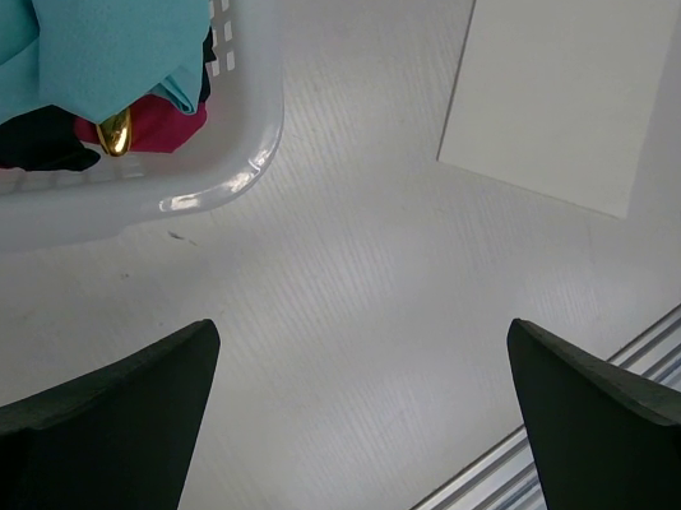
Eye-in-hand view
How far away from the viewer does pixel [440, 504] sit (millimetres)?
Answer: 391 mm.
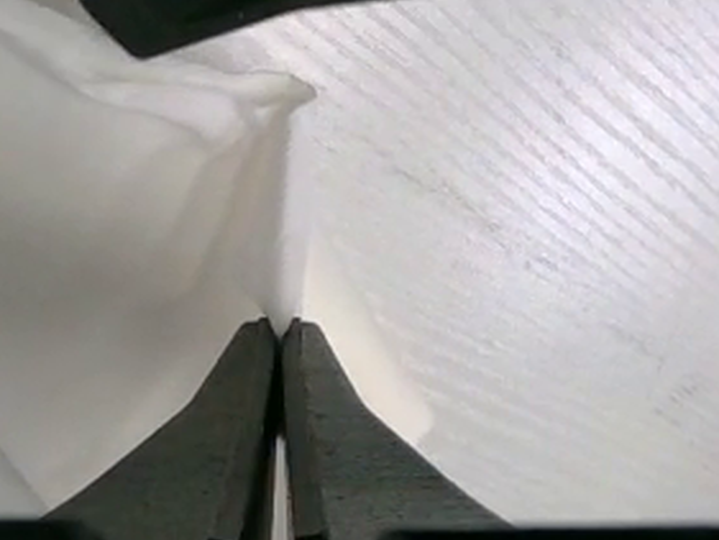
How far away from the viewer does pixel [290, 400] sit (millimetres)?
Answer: 114 mm.
